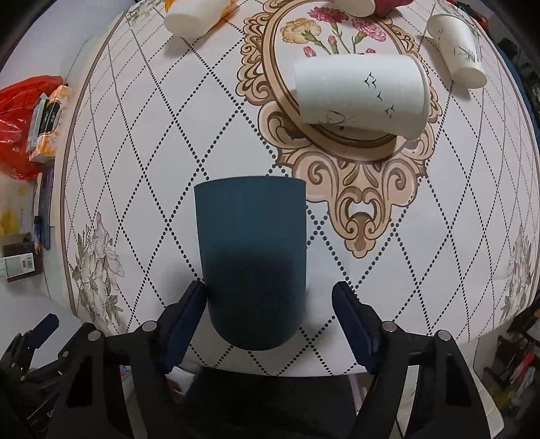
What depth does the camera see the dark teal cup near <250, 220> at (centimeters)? about 9.6 centimeters
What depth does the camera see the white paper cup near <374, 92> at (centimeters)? about 9.3 centimeters
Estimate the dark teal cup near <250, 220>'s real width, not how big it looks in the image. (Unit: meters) about 0.059 meters
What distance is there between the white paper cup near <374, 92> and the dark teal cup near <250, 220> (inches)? about 4.2 inches
